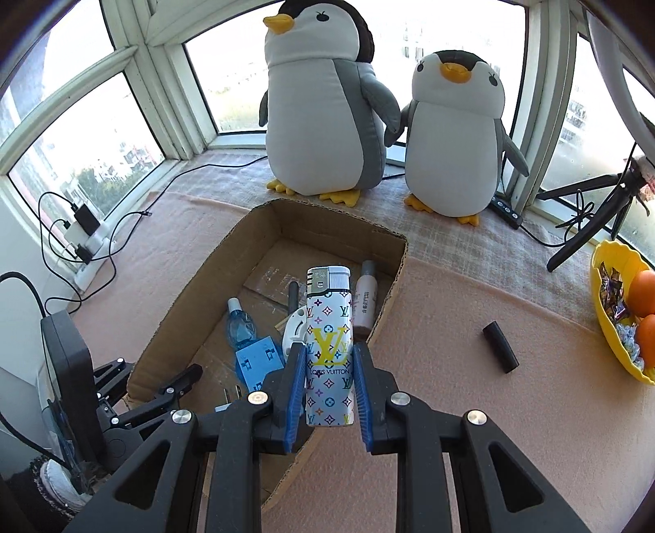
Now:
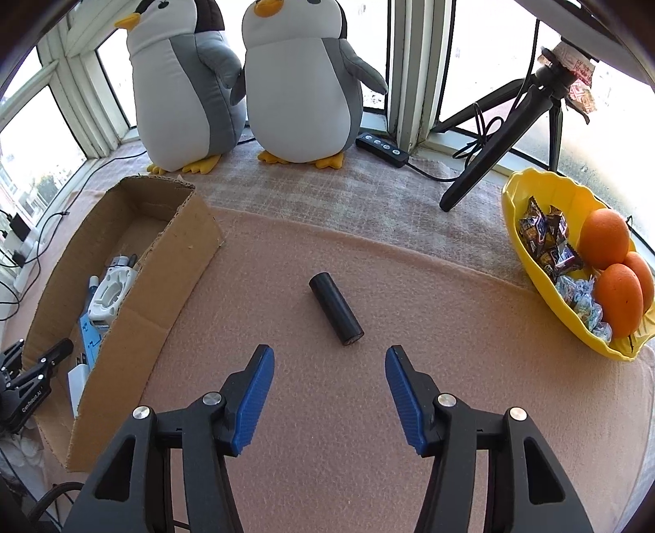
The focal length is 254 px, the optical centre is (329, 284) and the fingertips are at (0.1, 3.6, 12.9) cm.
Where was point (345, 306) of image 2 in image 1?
[509, 347]
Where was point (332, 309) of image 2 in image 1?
[502, 350]
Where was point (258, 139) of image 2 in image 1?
[407, 185]
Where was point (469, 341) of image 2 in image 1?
[566, 369]
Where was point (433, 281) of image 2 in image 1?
[548, 328]
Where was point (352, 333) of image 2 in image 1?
[513, 367]
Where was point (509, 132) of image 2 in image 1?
[602, 218]
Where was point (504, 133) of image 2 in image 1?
[599, 219]
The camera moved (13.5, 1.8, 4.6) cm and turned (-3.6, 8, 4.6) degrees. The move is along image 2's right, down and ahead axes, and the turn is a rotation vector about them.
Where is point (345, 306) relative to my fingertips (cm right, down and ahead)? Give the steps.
In image 1: (509, 347)
Lens distortion: too large to triangulate
Depth by eye ≈ 16.8 cm
Right of the camera = (x − centre x) × depth ÷ focal length = (345 − 329) × 16.8 ÷ 254 = 1.1 cm
Down from the camera = (y − centre y) × depth ÷ focal length = (306 − 284) × 16.8 ÷ 254 = 1.5 cm
Offset = (right, down, depth) − fingertips = (1.1, 1.5, 16.8) − (0.1, 3.6, 12.9) = (1.0, -2.1, 3.9) cm
Between the fingers? no
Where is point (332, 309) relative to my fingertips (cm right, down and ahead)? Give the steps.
In image 1: (502, 350)
Lens distortion: too large to triangulate
Depth by eye ≈ 16.9 cm
Right of the camera = (x − centre x) × depth ÷ focal length = (332 − 329) × 16.9 ÷ 254 = 0.2 cm
Down from the camera = (y − centre y) × depth ÷ focal length = (309 − 284) × 16.9 ÷ 254 = 1.7 cm
Offset = (right, down, depth) − fingertips = (0.2, 1.7, 16.9) − (0.1, 3.6, 12.9) = (0.1, -1.9, 4.0) cm
Between the fingers? no
